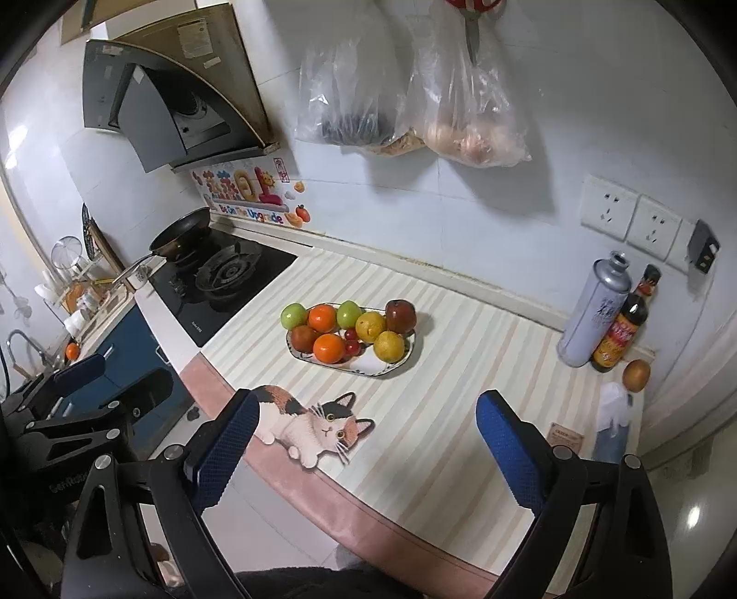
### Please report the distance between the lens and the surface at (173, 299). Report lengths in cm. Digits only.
86.3

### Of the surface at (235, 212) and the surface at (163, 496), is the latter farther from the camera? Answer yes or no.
No.

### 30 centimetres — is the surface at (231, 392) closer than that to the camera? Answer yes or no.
No.

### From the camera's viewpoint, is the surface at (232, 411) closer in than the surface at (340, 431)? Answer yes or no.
Yes.

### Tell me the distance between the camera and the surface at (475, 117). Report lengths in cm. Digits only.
27.1

